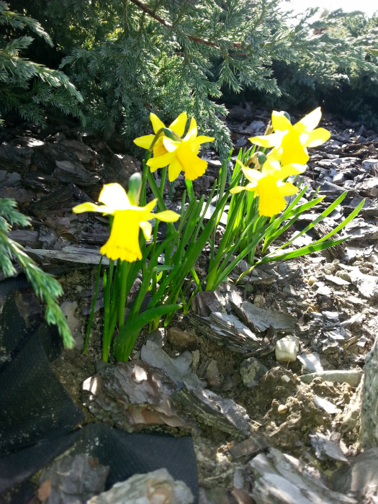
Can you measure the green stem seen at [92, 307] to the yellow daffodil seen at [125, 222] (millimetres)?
120 mm.
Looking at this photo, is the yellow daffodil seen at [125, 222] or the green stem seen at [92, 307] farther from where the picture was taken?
The green stem.
